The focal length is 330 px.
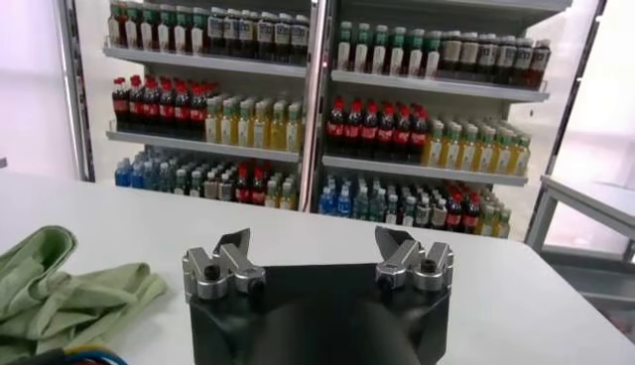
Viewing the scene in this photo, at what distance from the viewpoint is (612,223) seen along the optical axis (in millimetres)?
884

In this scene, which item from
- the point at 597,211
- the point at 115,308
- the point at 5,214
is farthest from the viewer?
the point at 597,211

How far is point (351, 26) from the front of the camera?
51.72 inches

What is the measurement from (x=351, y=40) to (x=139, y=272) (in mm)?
1216

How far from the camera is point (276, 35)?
4.352 feet

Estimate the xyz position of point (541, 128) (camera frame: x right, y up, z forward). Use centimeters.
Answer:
(94.2, 23.7, 137.8)

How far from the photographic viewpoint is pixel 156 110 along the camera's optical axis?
140.9 cm

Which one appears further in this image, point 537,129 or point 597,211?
point 537,129

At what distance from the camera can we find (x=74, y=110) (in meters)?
2.02

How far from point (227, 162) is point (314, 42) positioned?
29.94 inches

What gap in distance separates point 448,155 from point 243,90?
1.03 meters

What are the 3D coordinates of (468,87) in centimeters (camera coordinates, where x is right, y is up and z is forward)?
(58.9, 38.3, 128.8)

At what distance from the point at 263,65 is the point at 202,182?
0.60 metres

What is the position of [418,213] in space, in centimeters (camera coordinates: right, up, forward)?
(42.2, -13.0, 140.9)

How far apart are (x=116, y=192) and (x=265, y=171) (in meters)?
0.92

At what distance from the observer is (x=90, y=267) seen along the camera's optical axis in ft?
1.34

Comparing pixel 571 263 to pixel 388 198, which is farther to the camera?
pixel 571 263

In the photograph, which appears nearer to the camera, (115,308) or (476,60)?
(115,308)

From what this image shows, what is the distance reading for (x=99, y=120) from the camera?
2.10m

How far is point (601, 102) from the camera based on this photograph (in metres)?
1.76

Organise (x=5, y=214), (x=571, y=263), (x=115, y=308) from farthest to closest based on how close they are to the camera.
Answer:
(x=571, y=263), (x=5, y=214), (x=115, y=308)

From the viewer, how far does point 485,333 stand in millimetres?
378

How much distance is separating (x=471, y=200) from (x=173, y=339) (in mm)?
1357
